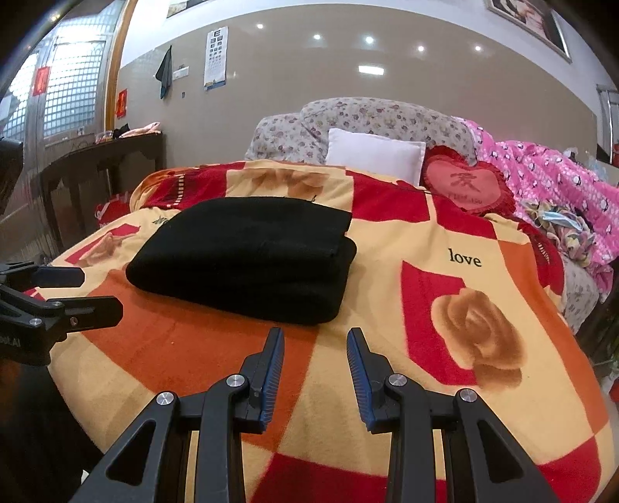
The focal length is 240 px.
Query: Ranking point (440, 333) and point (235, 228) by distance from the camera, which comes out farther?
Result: Point (235, 228) is further away.
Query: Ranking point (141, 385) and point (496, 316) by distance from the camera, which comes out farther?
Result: Point (496, 316) is further away.
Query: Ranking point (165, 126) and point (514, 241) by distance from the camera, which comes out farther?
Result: Point (165, 126) is further away.
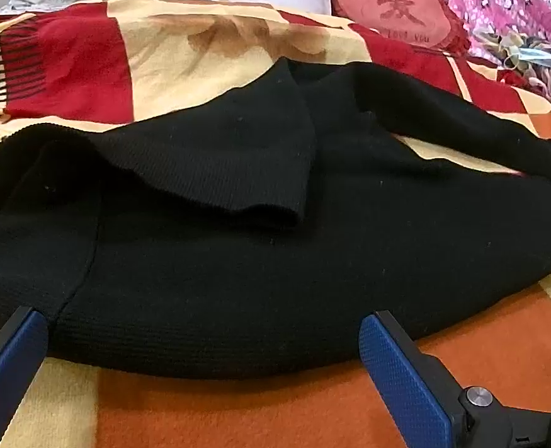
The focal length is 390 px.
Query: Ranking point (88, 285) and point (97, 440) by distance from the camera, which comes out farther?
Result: Point (88, 285) is further away.
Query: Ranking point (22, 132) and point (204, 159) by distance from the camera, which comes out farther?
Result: Point (204, 159) is further away.
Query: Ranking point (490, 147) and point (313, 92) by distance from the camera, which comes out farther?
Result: Point (490, 147) is further away.
